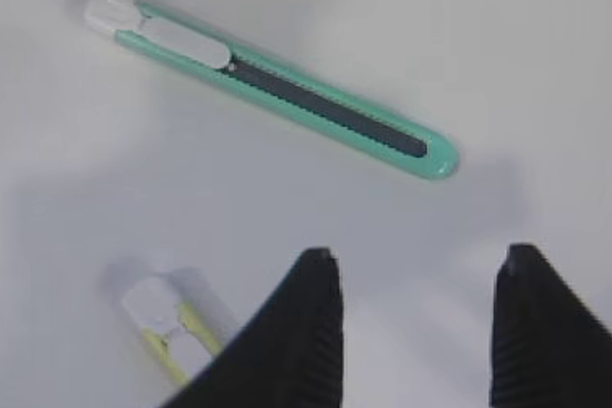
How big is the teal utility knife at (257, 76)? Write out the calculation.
Real size ≈ 13.0 cm
Edges: (88, 1), (456, 165)
Size in the image = √((456 − 88)² + (165 − 1)²) = 403 px
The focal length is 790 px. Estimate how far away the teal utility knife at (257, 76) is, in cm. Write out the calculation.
Depth = focal length × real size ÷ size in the image = 790 × 13.0 ÷ 403 = 25.5 cm
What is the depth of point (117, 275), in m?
0.24
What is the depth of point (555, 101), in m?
0.28
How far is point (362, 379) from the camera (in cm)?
24.4
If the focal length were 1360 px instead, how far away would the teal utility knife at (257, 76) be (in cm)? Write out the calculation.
Depth = focal length × real size ÷ size in the image = 1360 × 13.0 ÷ 403 = 43.9 cm
